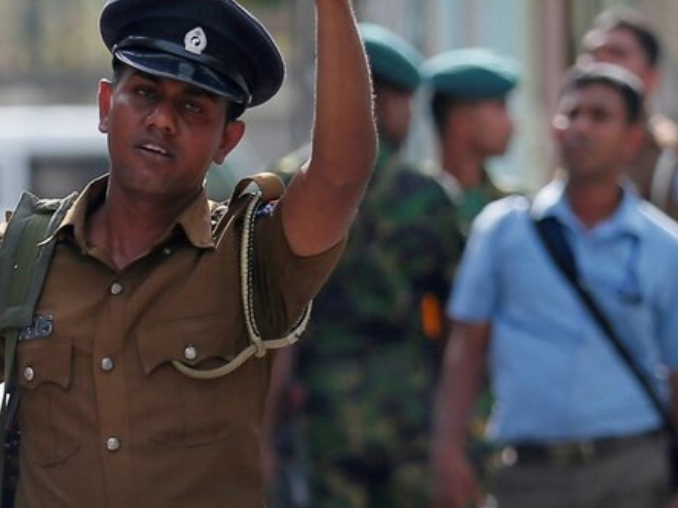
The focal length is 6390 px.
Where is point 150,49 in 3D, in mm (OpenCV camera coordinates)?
(-283, -307, 9619)

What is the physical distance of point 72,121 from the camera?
71.5m

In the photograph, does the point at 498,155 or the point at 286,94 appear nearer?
the point at 498,155

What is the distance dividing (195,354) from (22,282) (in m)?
0.29

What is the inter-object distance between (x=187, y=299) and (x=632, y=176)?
1018 cm

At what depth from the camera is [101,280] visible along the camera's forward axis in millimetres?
9713

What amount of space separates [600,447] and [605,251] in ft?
1.77

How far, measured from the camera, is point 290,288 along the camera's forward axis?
960cm

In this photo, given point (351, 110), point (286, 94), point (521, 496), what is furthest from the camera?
point (286, 94)

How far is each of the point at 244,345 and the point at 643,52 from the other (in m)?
9.92

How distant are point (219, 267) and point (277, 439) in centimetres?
758

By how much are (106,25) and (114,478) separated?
69cm

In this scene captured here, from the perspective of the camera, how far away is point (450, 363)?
1636 cm

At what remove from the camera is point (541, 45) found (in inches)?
1357

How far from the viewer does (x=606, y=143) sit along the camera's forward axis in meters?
15.9

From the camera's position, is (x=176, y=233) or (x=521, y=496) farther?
(x=521, y=496)

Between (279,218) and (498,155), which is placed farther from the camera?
(498,155)

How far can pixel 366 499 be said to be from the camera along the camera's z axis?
17.0 metres

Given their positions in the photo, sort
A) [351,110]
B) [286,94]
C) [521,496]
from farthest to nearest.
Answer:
[286,94], [521,496], [351,110]

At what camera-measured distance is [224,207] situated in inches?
391

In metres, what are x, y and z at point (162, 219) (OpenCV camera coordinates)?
(-0.27, -0.05, 9.79)

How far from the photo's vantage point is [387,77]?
16.9 meters

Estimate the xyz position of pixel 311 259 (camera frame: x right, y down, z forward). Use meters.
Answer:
(-0.04, 0.01, 9.53)
